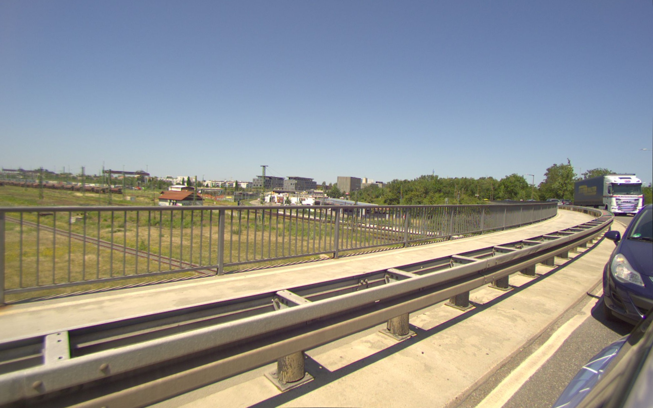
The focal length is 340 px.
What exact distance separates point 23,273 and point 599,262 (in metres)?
44.7

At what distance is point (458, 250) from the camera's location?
7918mm

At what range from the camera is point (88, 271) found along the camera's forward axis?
3508 cm

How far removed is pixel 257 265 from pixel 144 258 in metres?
14.3

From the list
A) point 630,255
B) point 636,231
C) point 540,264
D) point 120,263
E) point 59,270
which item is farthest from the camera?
point 120,263

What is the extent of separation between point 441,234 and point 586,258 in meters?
3.20

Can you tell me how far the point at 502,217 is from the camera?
1260 centimetres

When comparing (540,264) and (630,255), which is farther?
(540,264)

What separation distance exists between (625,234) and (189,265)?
42.6 m

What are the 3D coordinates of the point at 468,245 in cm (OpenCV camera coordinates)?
(382, 113, 878)

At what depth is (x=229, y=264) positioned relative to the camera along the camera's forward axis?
40.8 meters

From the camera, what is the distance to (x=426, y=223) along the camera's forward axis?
868 cm

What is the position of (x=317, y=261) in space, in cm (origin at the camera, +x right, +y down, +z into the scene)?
(-59, 781, 4451)

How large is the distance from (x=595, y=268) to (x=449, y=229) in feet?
11.0

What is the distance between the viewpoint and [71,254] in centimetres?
4209

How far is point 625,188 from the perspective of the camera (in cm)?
3390

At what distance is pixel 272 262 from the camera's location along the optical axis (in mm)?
42344

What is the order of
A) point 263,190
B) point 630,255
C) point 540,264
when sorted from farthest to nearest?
1. point 263,190
2. point 540,264
3. point 630,255

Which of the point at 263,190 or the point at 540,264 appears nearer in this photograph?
the point at 540,264

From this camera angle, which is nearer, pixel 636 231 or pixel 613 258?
pixel 613 258

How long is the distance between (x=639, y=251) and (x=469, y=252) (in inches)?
158

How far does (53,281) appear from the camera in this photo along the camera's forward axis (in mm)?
31505

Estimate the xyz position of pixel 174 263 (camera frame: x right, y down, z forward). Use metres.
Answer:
(-18.41, 7.62, 42.27)
